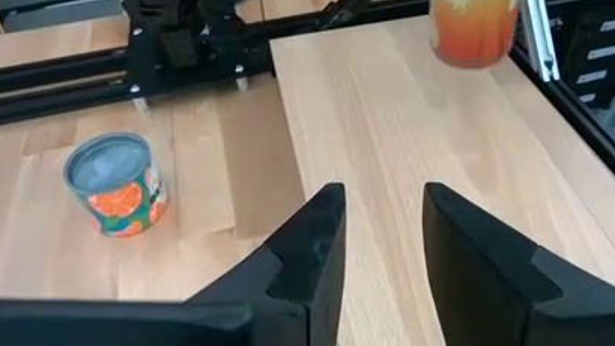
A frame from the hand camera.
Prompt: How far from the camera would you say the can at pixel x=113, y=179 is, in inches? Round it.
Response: 14in

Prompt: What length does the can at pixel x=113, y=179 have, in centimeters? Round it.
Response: 8cm

